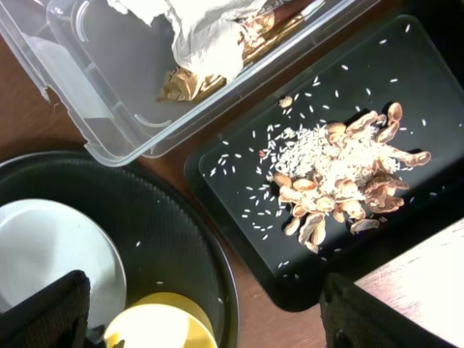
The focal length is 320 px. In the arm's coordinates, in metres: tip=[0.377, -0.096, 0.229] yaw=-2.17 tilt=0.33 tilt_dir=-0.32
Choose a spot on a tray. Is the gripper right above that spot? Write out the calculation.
Tray: at (400, 57)
Spot straight below the gripper: (225, 181)
Error right in the image ≈ 0.165 m
Error up in the image ≈ 0.121 m
Image right, in the arm's axes = (cos(yaw), sin(yaw)) = (cos(-2.17), sin(-2.17)) = (-0.564, -0.826)
Image up, in the arm's axes = (-sin(yaw), cos(yaw)) = (0.826, -0.564)
Move = error right × image right + error up × image up = 0.165 × (-0.564, -0.826) + 0.121 × (0.826, -0.564) = (0.007, -0.205) m
New position = tip + move = (0.377, -0.096) + (0.007, -0.205) = (0.384, -0.301) m
Distance to move = √(0.007² + (-0.205)²) = 0.205 m
Lined up (within 0.02 m)? 0.205 ≥ 0.02, so no
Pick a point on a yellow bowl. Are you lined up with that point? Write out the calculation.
Yellow bowl: at (165, 323)
Spot straight below the gripper: (225, 181)
Error right in the image ≈ -0.065 m
Error up in the image ≈ -0.162 m
Image right, in the arm's axes = (cos(yaw), sin(yaw)) = (cos(-2.17), sin(-2.17)) = (-0.564, -0.826)
Image up, in the arm's axes = (-sin(yaw), cos(yaw)) = (0.826, -0.564)
Move = error right × image right + error up × image up = -0.065 × (-0.564, -0.826) + (-0.162) × (0.826, -0.564) = (-0.097, 0.145) m
New position = tip + move = (0.377, -0.096) + (-0.097, 0.145) = (0.280, 0.049) m
Distance to move = √((-0.097)² + 0.145²) = 0.174 m
Lined up (within 0.02 m)? 0.174 ≥ 0.02, so no
